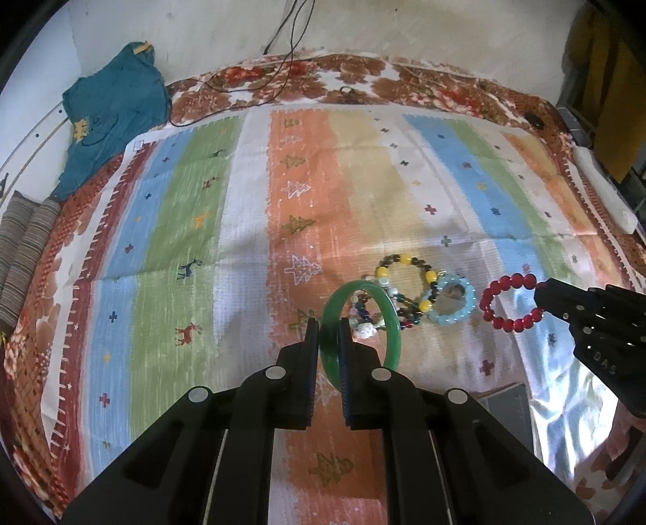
is the spot at pixel (335, 178) nearer to camera compared to the spot at pixel (163, 118)
Yes.

How far does the spot at pixel (457, 194) lie from the point of view of this shot?
35.9 cm.

Going by depth from the camera, is the spot at pixel (275, 391) the nearer one relative to the spot at pixel (413, 201)?
Yes.

Of the spot at pixel (441, 170) and the spot at pixel (265, 199), is the latter farther from the camera?
No.

How much is the distance from the spot at pixel (163, 118) to the spot at pixel (335, 178)?
55.3 cm.

